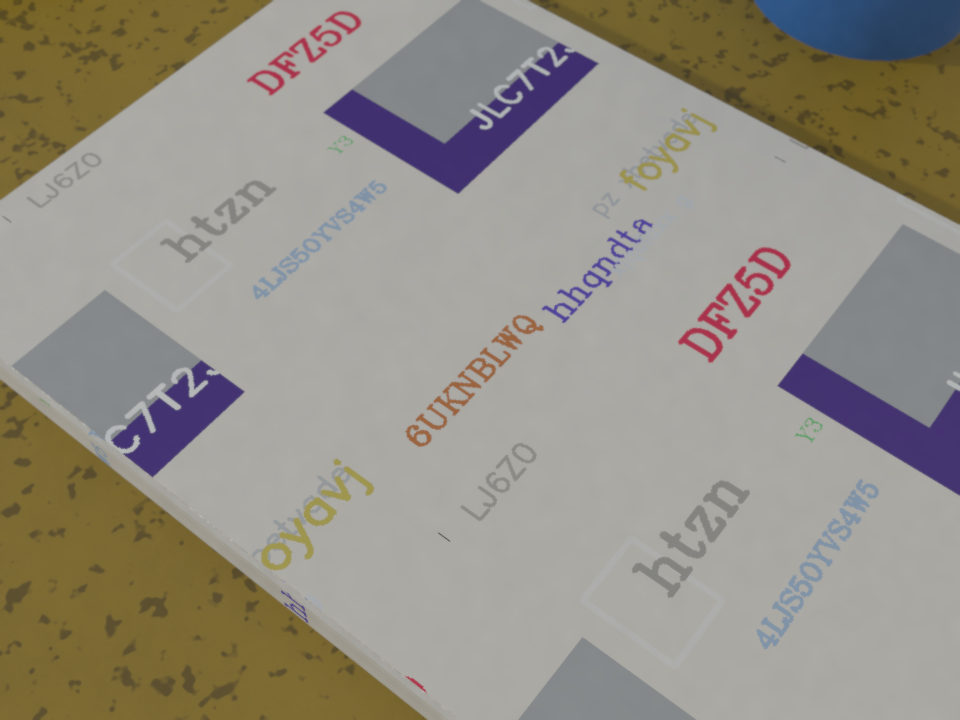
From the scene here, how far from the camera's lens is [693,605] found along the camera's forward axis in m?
0.217

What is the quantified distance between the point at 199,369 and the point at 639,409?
0.088 m

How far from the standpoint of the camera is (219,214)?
0.267 meters

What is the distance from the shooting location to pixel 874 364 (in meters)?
0.247

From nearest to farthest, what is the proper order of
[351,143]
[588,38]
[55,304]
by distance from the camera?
[55,304]
[351,143]
[588,38]

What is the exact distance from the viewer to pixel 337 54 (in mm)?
297

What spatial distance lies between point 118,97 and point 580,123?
4.50 inches

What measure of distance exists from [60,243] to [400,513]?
0.324 feet

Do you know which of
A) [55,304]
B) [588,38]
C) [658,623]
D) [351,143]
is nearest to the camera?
[658,623]

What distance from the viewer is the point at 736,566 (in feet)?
0.726

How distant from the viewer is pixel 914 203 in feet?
0.894

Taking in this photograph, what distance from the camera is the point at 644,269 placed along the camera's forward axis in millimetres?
260

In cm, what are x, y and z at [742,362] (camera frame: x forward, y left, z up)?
(24.7, -5.3, -0.1)

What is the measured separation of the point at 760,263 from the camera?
0.262 meters

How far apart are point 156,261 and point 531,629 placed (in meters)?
0.113

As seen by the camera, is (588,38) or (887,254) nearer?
(887,254)

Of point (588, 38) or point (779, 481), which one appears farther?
point (588, 38)

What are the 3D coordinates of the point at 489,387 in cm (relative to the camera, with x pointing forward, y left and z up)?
(24.2, -0.2, -0.5)

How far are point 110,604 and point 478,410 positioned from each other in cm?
7.8

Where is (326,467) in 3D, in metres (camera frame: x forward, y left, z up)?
(0.231, 0.029, -0.020)

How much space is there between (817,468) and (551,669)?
0.216ft

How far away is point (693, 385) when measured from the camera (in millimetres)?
244

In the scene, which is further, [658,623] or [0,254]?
[0,254]
